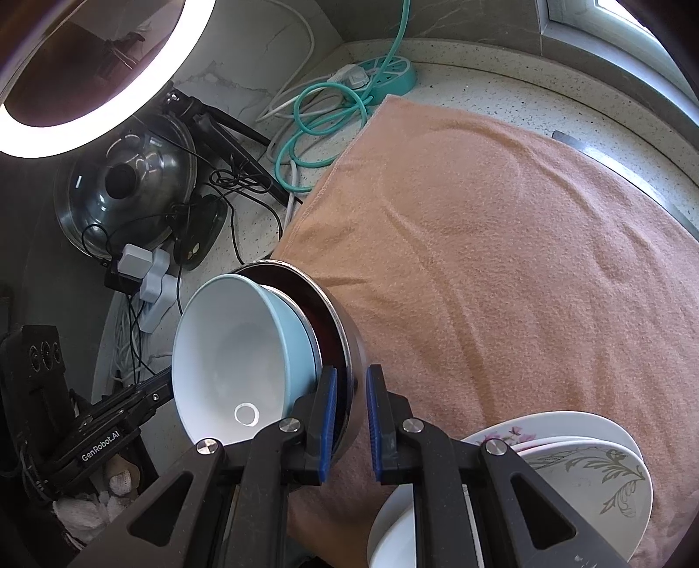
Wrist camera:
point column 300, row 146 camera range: 13.4 inches
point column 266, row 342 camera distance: 6.1 inches
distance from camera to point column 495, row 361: 5.9 inches
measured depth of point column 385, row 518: 5.1 inches
